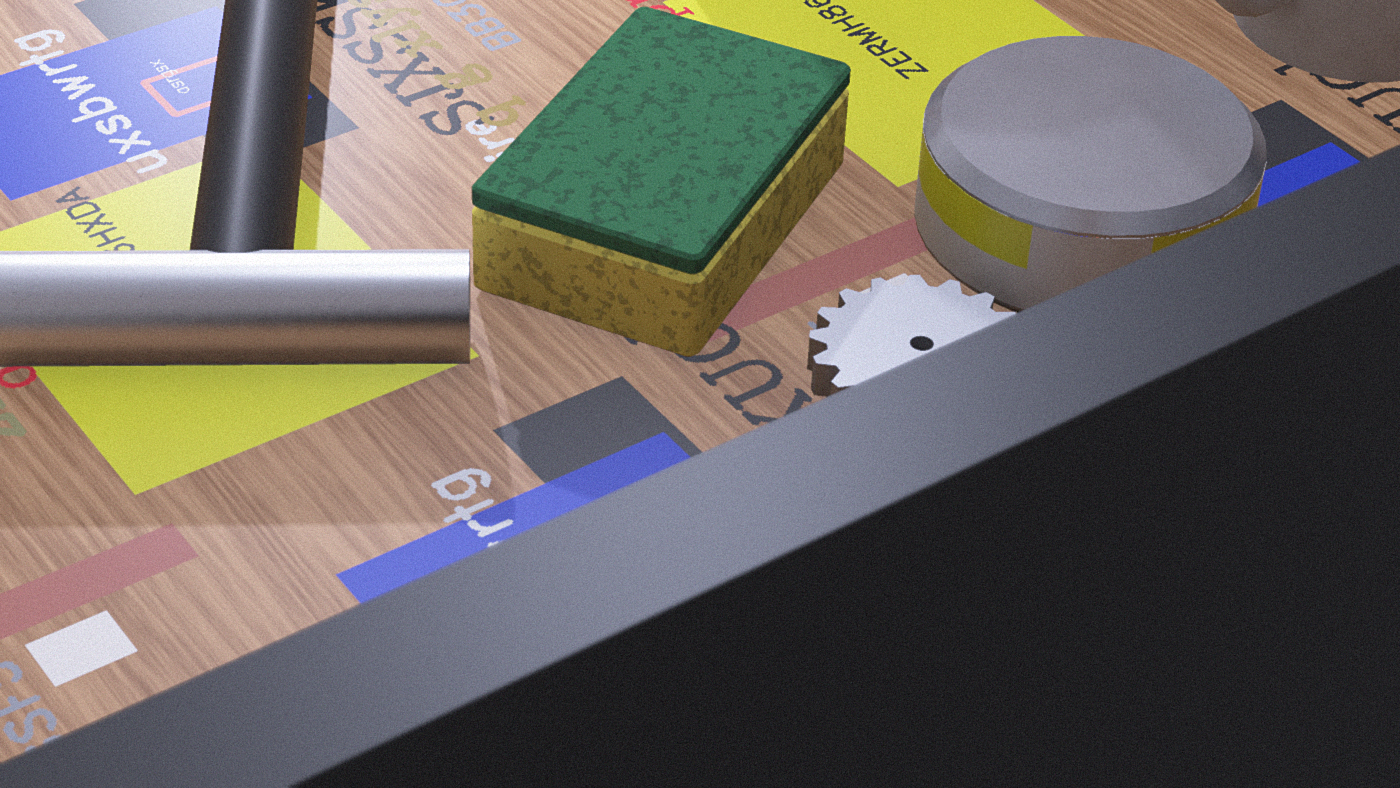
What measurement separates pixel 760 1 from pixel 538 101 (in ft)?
0.267

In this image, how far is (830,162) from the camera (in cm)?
71.7

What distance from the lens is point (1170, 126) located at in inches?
27.04

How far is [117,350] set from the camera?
0.643m

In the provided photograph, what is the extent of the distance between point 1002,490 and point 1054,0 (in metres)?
0.470

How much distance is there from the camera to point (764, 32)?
0.778 metres

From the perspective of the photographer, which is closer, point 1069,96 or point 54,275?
point 54,275

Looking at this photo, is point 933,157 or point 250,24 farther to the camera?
point 250,24

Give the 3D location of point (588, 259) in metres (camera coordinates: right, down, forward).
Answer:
(-0.026, -0.032, 0.659)

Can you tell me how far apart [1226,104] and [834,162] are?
10.1cm

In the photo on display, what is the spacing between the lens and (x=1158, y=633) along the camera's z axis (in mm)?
393

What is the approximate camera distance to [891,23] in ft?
2.573

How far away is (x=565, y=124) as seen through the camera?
0.684m

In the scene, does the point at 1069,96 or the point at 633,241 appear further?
the point at 1069,96

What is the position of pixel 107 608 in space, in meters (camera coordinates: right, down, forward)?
(-0.126, 0.046, 0.594)

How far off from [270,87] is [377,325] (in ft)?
0.306

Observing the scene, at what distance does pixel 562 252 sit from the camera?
2.169 ft

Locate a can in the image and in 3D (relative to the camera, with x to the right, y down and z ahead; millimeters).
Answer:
[1077, 163], at (91, -56, 673)
